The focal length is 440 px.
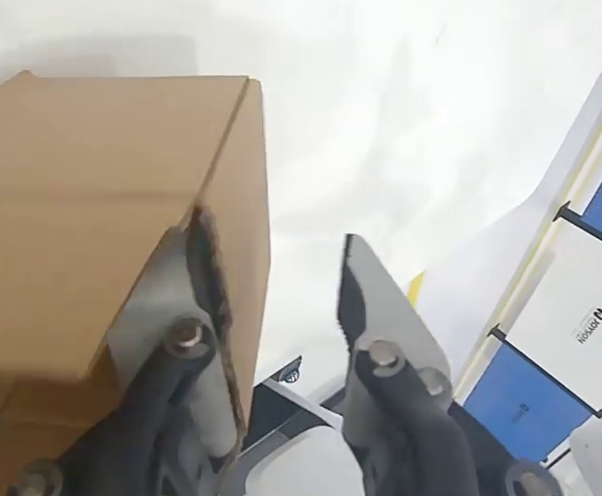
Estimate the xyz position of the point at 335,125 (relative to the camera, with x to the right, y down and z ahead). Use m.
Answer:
(0.021, -0.073, 0.265)

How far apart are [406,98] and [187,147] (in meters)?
0.231

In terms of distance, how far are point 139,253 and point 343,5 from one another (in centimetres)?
19.1

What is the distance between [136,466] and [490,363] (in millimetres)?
4776

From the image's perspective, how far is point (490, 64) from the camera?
1.108 feet

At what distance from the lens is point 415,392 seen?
81 millimetres

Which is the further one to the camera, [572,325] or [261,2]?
[572,325]

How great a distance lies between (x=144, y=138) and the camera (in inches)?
4.01

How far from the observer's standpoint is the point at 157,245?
0.073 meters

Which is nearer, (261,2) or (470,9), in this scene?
(261,2)

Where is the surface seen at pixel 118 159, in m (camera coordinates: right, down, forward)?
(-0.040, -0.019, 0.095)

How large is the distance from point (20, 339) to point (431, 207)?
1.362ft

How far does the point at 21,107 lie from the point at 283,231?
192mm

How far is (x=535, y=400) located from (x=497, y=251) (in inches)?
78.66

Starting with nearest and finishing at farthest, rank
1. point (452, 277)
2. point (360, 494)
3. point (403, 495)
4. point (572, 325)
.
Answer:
1. point (403, 495)
2. point (360, 494)
3. point (452, 277)
4. point (572, 325)

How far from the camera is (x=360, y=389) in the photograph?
0.083 m

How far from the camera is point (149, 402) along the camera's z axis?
7.7 centimetres

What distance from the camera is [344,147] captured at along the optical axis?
284 millimetres

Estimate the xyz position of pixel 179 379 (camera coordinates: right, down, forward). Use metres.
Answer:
(-0.022, 0.024, 0.081)

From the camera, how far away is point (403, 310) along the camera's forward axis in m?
0.099

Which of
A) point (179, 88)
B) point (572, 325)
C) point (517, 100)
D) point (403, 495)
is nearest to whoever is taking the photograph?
point (403, 495)

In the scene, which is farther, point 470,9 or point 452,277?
point 452,277

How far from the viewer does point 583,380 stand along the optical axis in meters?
3.597
